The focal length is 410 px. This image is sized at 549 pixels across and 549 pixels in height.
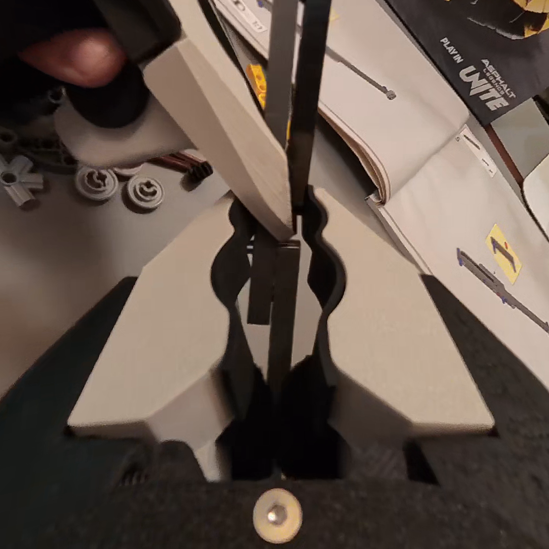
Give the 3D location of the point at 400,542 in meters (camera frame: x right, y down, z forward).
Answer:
(0.015, 0.031, 0.050)

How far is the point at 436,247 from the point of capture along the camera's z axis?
0.311 metres

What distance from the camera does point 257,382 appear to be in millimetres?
200

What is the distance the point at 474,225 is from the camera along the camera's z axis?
1.133 feet

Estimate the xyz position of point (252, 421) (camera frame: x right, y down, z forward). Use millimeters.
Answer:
(-9, 62, 185)

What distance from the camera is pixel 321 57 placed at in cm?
11.2

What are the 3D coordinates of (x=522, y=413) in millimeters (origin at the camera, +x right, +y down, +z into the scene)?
(40, 22, 67)

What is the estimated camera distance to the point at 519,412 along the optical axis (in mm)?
67

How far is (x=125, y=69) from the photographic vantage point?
0.344ft

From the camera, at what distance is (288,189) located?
0.407ft

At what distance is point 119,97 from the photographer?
0.108m

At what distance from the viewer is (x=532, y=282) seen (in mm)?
373
